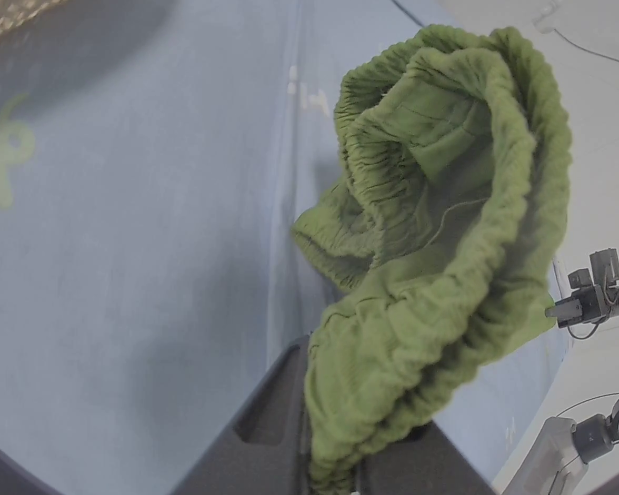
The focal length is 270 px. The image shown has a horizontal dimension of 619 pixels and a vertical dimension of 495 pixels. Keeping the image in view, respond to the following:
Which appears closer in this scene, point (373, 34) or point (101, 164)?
point (101, 164)

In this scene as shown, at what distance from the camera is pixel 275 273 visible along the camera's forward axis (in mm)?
144

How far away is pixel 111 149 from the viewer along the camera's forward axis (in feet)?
0.34

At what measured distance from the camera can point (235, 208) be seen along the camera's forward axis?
13.9 centimetres

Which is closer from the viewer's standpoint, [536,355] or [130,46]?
[130,46]

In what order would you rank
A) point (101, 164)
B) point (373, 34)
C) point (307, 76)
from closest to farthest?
point (101, 164)
point (307, 76)
point (373, 34)

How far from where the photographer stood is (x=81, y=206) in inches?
3.69

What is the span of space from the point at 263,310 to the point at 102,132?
115 millimetres

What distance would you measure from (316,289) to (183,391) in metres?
0.09

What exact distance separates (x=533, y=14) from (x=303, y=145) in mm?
1634

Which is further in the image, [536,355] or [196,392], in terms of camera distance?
[536,355]

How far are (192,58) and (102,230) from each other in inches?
4.58

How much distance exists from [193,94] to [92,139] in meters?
0.06

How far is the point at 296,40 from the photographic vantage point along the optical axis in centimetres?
20.2

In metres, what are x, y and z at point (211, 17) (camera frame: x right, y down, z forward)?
(-0.076, -0.164, 0.150)

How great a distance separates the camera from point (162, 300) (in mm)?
109

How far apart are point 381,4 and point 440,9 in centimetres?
36.5

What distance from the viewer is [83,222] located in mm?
94

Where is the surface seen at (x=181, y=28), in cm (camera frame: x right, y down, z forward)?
(-8.8, -13.9, 13.4)

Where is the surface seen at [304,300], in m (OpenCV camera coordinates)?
(-0.003, 0.029, 0.151)

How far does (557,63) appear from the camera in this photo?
2.325 ft

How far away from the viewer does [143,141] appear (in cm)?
11.4

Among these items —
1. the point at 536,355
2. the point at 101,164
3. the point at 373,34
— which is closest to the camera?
the point at 101,164
